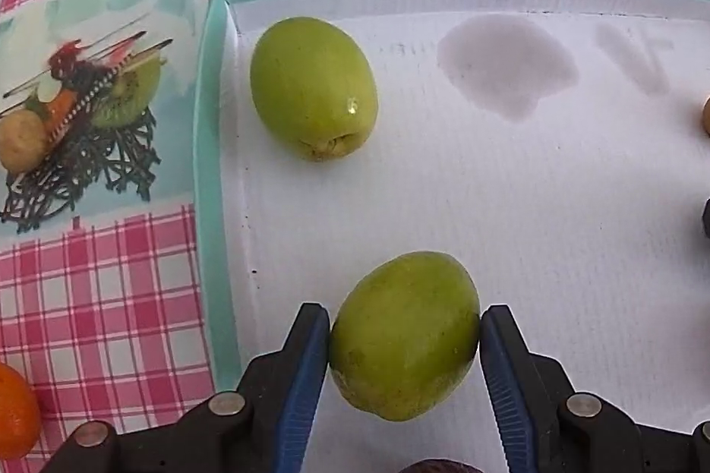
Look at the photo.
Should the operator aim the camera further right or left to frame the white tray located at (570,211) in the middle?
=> right
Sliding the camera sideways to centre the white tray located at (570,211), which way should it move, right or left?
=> right
